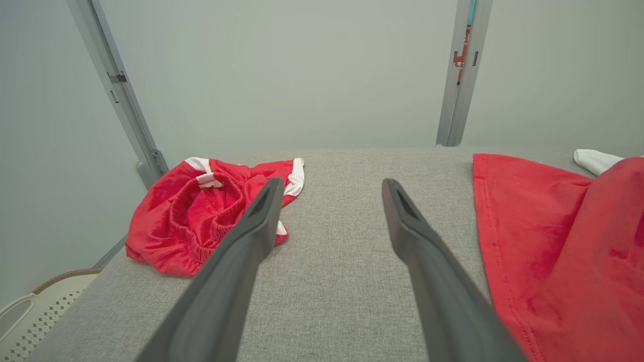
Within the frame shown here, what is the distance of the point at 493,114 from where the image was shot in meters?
0.69

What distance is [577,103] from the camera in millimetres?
650

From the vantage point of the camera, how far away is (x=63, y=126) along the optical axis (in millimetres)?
544

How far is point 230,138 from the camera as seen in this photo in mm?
829

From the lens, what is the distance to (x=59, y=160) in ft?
1.77

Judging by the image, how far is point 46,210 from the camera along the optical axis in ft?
1.68

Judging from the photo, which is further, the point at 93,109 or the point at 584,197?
the point at 93,109

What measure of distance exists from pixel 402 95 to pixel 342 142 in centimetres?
22.2

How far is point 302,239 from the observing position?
27.1cm

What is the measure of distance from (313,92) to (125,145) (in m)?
0.58

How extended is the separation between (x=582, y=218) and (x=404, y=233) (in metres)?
0.26

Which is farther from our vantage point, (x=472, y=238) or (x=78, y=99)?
(x=78, y=99)

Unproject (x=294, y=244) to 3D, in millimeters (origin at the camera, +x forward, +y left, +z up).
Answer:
(264, 29, -77)

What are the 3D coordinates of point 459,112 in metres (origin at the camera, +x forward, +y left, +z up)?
(0.708, -0.400, 0.176)

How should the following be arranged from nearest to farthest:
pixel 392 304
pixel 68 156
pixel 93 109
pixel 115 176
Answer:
pixel 392 304
pixel 68 156
pixel 93 109
pixel 115 176

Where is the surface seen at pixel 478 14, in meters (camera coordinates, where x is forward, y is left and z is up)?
(0.582, -0.384, 0.388)

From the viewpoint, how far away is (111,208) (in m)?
0.68

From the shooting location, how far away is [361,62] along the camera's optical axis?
668 millimetres

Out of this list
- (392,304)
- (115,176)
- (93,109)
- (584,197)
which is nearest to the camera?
(392,304)

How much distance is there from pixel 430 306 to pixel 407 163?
0.36 meters

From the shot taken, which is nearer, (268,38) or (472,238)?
(472,238)

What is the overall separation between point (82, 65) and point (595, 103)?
135.8cm

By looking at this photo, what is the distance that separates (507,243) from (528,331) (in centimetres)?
8.5
